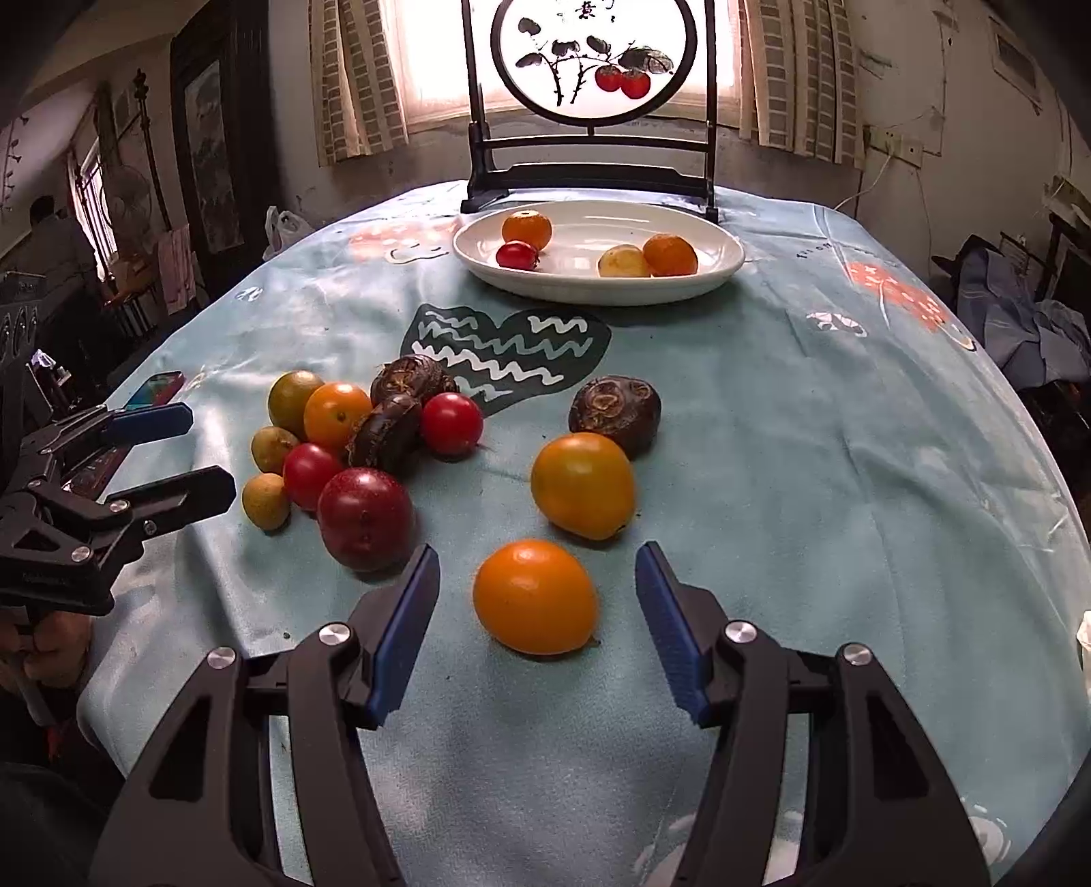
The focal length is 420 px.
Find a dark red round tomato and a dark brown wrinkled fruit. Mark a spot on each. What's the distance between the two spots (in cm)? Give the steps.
Dark red round tomato: at (452, 423), depth ≈ 18.6 cm
Dark brown wrinkled fruit: at (619, 408), depth ≈ 18.2 cm
Gap in the image plane ≈ 7.4 cm
Depth gap = 18.6 - 18.2 = 0.4 cm
Straight-line distance = √(gap in the image plane² + depth gap²) = √(7.4² + 0.4²) = 7.4 cm
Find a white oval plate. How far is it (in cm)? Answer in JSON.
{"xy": [585, 226], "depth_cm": 41.5}
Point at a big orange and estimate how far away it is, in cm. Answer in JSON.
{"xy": [536, 598], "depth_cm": 11.5}
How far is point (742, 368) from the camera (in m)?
0.229
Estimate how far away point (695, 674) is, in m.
0.068
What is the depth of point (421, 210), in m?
0.583
